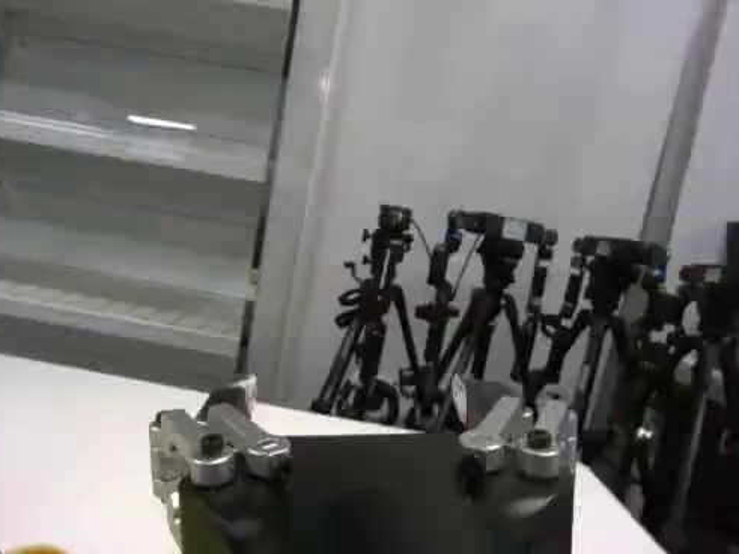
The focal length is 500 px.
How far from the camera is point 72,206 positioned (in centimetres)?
135.0

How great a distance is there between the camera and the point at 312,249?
1.511m

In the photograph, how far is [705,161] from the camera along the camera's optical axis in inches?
60.42

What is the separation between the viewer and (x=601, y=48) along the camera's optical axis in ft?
4.898

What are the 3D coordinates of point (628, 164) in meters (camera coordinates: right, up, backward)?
(0.783, 0.339, -1.545)

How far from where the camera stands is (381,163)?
1.529 metres

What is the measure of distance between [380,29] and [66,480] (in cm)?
144.3

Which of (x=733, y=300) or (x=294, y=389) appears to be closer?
(x=733, y=300)

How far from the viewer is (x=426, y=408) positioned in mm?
1186

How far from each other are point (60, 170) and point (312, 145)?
2.304 feet

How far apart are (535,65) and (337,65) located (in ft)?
1.913

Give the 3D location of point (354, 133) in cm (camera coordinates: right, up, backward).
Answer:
(-4.7, 43.2, -151.2)

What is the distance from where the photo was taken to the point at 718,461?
3.530 ft

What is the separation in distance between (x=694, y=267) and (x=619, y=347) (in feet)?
1.141

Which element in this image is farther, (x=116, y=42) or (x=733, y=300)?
(x=116, y=42)

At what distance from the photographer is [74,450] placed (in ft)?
1.304

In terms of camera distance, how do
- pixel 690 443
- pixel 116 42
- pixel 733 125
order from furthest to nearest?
pixel 733 125 > pixel 116 42 > pixel 690 443

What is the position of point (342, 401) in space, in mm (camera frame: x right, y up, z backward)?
(-62, -278, -1112)

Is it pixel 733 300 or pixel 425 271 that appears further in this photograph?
pixel 425 271

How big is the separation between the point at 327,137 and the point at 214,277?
536 mm

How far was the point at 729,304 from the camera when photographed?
3.809ft

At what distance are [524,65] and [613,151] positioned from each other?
1.224 feet

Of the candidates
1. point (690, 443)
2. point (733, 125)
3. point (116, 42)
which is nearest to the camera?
point (690, 443)
